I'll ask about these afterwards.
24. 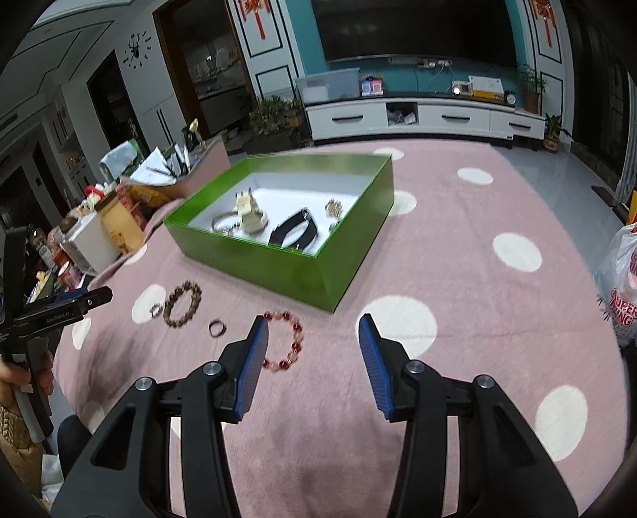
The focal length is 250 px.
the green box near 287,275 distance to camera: 0.22 m.
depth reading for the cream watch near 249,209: 0.31 m.
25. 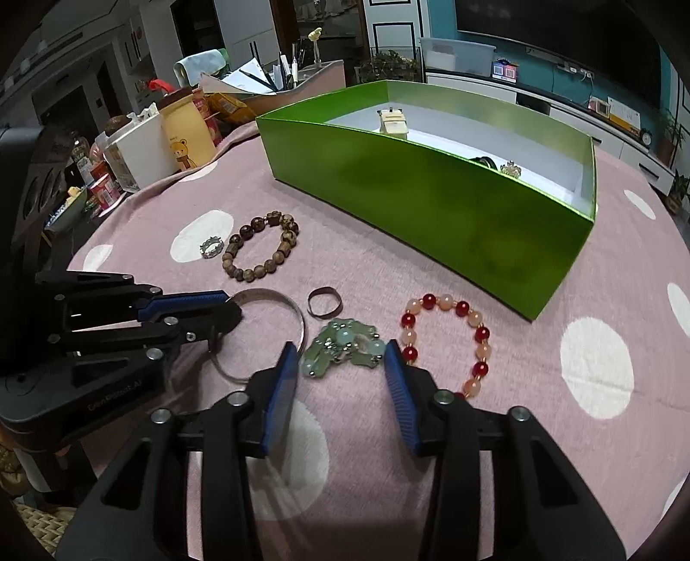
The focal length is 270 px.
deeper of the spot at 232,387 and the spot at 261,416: The spot at 232,387.
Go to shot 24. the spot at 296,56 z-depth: 1.53 m.
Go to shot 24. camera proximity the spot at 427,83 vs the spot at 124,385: The spot at 124,385.
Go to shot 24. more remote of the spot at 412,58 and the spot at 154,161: The spot at 412,58.
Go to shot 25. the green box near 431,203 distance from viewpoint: 0.13 m.
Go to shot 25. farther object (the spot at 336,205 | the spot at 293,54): The spot at 293,54.
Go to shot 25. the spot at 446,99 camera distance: 0.25 m.
